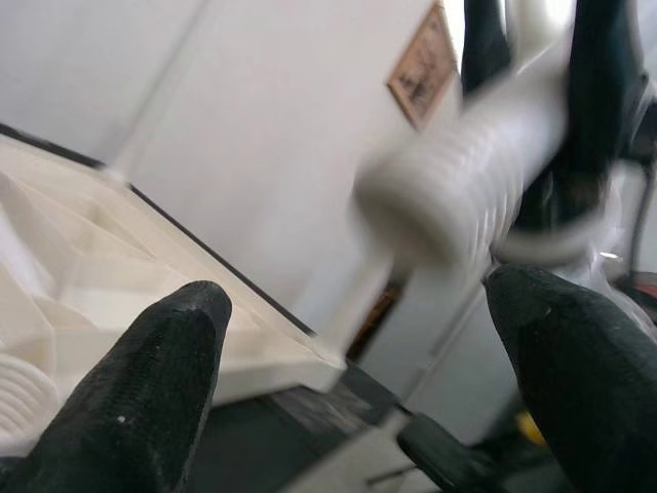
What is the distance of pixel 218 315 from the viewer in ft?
0.294

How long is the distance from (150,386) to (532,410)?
0.067 meters

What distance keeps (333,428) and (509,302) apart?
1.125 feet

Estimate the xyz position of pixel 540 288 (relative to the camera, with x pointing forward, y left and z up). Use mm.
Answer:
(81, -40, -8)

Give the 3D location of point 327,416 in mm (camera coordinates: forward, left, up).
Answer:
(407, 5, -163)

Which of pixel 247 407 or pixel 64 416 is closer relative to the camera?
pixel 64 416

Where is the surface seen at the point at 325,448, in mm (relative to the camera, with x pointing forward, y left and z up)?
(351, 6, -167)

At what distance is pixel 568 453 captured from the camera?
0.070 meters

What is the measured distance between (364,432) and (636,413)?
0.395 meters

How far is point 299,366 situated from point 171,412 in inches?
14.25

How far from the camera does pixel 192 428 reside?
74mm

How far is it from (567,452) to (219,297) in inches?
2.88

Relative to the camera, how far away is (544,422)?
7.4 centimetres

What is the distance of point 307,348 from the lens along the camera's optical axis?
46.7cm

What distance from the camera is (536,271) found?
8.8 cm

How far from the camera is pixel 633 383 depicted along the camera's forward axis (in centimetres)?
6.1

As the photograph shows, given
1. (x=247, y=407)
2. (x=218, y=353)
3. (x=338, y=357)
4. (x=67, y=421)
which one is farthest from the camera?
(x=338, y=357)

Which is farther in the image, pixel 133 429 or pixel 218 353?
pixel 218 353

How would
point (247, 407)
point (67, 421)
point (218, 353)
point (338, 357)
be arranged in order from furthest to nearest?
point (338, 357)
point (247, 407)
point (218, 353)
point (67, 421)

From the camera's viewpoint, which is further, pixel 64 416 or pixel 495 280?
pixel 495 280

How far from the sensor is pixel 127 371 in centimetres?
6.4

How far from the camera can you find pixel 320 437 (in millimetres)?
362
